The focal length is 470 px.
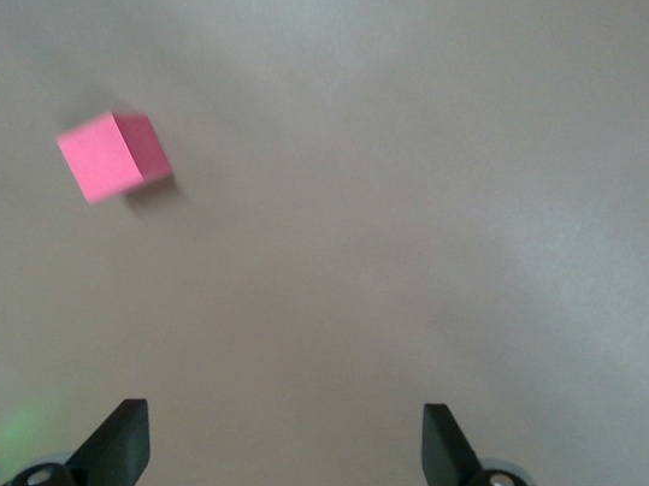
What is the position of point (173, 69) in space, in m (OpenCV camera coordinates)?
(-0.141, -0.163, 0.435)

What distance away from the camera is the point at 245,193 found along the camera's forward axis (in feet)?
1.50

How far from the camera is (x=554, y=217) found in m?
0.43

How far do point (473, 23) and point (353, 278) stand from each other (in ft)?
0.82

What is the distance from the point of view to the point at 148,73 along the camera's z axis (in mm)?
439

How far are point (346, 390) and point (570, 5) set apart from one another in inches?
16.15

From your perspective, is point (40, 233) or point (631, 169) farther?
point (40, 233)

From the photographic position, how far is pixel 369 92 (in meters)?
0.42

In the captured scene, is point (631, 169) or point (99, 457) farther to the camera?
point (631, 169)

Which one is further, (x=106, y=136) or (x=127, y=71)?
(x=127, y=71)

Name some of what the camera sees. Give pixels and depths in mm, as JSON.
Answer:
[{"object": "red block", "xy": [112, 156], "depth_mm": 402}]

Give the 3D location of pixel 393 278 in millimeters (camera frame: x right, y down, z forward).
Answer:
(67, 35, 461)

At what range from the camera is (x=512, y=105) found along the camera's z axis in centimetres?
41.0

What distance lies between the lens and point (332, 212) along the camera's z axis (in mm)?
451

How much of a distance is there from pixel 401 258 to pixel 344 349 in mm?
114

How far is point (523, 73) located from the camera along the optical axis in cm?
40.3

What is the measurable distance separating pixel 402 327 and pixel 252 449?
0.23 metres

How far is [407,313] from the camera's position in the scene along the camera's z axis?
1.533 feet
